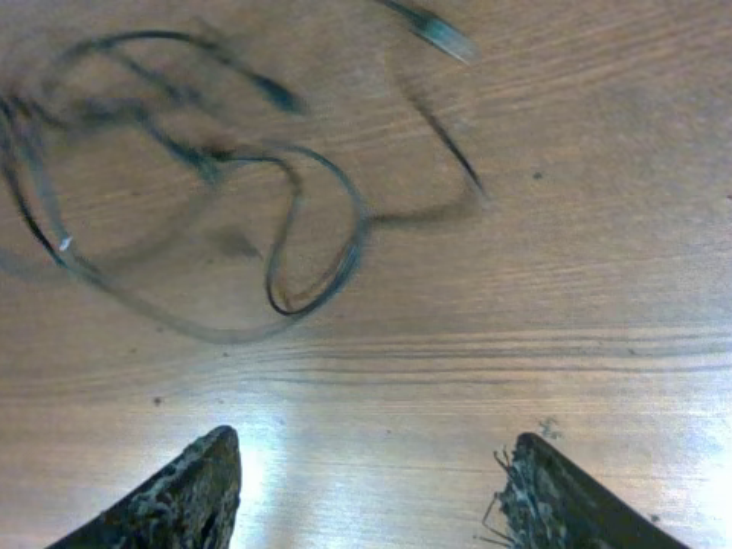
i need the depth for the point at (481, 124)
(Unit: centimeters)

30.3 cm

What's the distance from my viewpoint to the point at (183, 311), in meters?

0.435 m

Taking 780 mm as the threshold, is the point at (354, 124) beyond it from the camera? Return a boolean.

false

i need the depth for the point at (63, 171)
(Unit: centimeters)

45.9 cm

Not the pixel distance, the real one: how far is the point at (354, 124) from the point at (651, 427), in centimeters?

27.2 cm

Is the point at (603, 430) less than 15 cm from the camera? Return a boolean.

false

